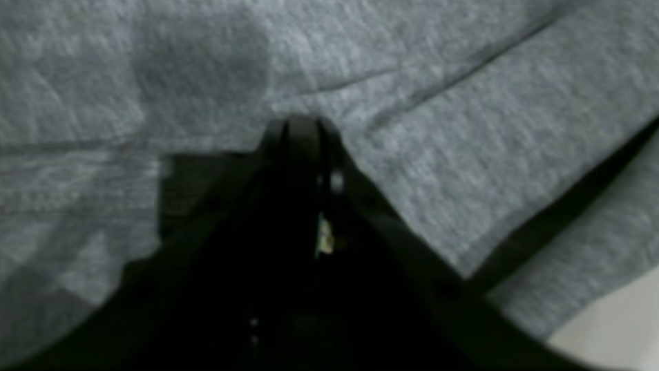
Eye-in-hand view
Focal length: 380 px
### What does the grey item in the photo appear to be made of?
Soft knitted fabric

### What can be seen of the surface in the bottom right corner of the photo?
A small area of a plain, pale surface is visible there.

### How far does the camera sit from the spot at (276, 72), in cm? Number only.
11.8

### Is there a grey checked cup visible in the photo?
No, there is not.

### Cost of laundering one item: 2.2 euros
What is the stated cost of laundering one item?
The stated cost of laundering one item is 2.2 euros.

